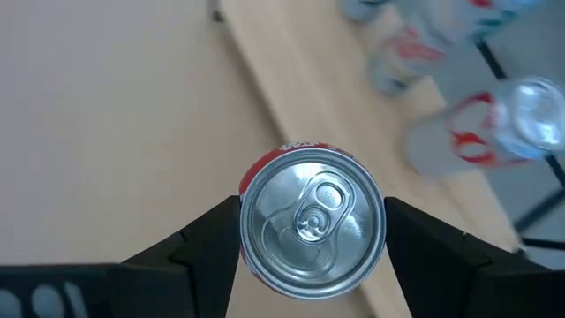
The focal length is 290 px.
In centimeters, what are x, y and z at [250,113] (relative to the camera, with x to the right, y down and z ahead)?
(-4.1, -5.5, 33.5)

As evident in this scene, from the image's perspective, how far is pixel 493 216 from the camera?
321 mm

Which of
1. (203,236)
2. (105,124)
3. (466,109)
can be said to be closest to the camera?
(203,236)

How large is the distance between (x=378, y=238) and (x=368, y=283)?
19.5 cm

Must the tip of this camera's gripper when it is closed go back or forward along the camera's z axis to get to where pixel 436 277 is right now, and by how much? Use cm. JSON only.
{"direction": "back", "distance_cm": 3.7}

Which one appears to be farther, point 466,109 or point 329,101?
point 329,101

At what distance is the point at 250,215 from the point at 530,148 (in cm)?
20.9

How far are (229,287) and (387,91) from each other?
27.7 cm

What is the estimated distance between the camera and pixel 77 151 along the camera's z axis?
11.11 inches

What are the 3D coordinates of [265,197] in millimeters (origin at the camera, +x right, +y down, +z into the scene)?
(-7, 14, 104)

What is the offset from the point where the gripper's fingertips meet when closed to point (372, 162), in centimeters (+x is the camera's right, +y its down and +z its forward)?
(8.3, -1.6, 19.3)

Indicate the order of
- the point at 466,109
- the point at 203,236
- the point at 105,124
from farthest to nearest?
the point at 105,124 → the point at 466,109 → the point at 203,236

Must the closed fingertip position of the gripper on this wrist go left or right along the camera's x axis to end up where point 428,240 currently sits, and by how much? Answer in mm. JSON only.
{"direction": "right", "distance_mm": 27}

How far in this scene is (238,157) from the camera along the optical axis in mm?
321

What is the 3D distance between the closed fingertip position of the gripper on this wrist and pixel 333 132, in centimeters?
20.1

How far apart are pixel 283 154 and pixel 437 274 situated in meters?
0.06

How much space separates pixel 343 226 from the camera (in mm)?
104

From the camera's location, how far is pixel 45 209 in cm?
26.6

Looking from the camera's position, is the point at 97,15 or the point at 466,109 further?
the point at 97,15

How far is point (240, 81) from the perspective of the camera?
13.37 inches

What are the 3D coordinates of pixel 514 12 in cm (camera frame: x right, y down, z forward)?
(14.6, -9.4, 18.0)

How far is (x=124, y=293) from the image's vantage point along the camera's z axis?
0.04 metres

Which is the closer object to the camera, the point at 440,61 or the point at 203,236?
the point at 203,236

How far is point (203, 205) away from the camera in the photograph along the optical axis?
0.984 feet

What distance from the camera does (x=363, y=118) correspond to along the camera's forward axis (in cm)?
31.2

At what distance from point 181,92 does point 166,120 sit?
37 millimetres

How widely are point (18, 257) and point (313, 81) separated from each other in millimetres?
326
